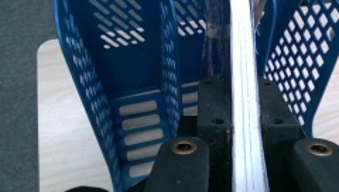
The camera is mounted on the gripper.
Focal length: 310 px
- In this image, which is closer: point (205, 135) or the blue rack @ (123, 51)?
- point (205, 135)
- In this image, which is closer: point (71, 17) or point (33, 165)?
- point (71, 17)
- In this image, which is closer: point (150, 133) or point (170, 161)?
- point (170, 161)
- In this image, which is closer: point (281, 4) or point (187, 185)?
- point (187, 185)
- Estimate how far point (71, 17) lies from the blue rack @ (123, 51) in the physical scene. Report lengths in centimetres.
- about 11.5 cm
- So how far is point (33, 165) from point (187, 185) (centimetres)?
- about 114.3 cm
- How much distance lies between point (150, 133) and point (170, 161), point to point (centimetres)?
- about 40.7 cm
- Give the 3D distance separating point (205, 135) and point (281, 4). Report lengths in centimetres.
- about 33.2 cm
